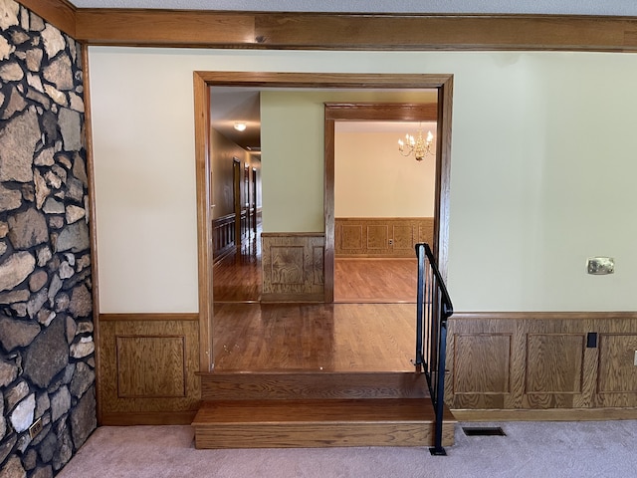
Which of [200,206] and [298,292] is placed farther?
[298,292]

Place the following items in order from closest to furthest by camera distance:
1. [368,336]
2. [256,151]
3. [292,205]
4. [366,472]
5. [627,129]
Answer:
1. [366,472]
2. [627,129]
3. [368,336]
4. [292,205]
5. [256,151]

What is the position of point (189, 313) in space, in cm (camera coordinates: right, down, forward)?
(-83, 48, 263)

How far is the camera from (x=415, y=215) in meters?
7.93

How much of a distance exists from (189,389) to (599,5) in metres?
3.37

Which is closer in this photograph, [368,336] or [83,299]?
[83,299]

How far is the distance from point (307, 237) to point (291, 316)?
102 cm

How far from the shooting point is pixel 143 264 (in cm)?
261

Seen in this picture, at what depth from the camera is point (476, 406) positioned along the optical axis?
272 cm

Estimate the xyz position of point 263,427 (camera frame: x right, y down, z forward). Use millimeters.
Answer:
(-327, 1116, 2404)

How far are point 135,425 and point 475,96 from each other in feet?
9.92

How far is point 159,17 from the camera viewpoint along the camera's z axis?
239 centimetres

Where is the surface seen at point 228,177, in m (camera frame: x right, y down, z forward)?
(-1.81, -1.23, 8.15)

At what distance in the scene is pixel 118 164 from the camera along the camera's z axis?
2535mm

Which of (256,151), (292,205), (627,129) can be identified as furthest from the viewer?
(256,151)

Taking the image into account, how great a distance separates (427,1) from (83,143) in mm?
2169

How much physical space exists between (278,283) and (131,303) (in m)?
2.29

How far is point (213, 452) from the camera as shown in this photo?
2.36 metres

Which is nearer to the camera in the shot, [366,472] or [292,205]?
[366,472]

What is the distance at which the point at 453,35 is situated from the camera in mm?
2465

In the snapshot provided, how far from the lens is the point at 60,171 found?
2.21 m

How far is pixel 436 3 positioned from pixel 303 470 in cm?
268

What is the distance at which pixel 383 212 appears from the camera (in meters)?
7.92
